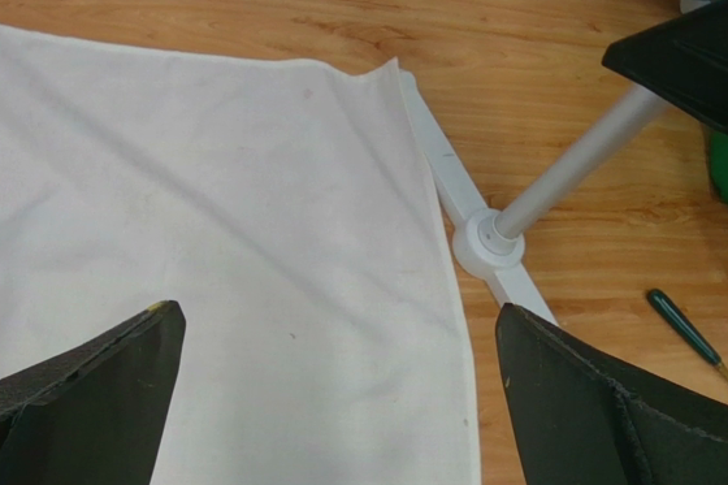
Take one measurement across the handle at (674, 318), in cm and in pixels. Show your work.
Actual size ~ 8.7 cm
Endpoints: (650, 291), (718, 365)
Apparent size = sqrt((718 - 650)**2 + (365 - 291)**2) = 100 px
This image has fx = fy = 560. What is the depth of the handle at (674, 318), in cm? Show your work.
Distance from the camera = focal length * actual size / apparent size = 560 * 8.7 / 100 = 48.7 cm
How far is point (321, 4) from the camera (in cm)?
58.1
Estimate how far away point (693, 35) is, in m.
0.264
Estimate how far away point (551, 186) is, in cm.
40.5
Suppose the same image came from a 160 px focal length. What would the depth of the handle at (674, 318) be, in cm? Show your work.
Distance from the camera = focal length * actual size / apparent size = 160 * 8.7 / 100 = 13.9 cm
